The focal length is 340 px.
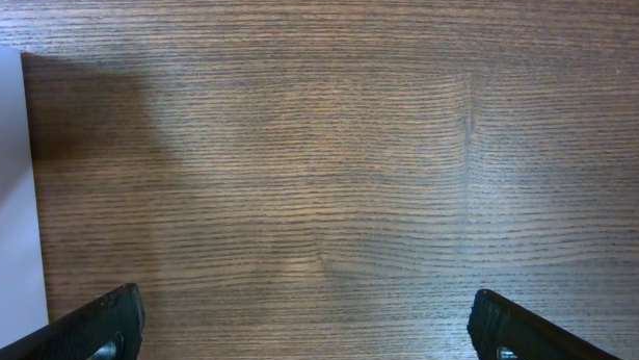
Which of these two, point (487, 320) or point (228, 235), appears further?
point (228, 235)

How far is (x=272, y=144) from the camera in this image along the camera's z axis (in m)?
0.166

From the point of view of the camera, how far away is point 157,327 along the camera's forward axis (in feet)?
0.557

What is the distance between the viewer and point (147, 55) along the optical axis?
0.524ft

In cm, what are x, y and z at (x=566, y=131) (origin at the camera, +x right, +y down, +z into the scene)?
(12.8, -2.5, 17.6)

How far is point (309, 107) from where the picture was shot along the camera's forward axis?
166mm

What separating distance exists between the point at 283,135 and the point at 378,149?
1.90 inches

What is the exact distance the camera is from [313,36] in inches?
6.45

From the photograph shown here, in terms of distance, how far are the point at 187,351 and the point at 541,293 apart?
0.189 m

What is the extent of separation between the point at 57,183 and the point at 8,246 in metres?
0.033

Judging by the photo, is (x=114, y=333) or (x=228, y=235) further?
(x=228, y=235)

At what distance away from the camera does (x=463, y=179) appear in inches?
6.85

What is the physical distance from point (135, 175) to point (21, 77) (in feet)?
0.229

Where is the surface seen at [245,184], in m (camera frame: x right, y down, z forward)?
(-0.037, 0.002, 0.167)

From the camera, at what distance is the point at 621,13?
0.566ft

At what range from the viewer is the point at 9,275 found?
0.145m

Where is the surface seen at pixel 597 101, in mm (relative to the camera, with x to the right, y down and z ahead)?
(144, -41, 175)

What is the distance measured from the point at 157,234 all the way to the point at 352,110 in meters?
0.115

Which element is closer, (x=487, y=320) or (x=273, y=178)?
(x=487, y=320)

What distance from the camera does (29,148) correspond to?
160 millimetres

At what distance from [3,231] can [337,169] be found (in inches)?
5.96
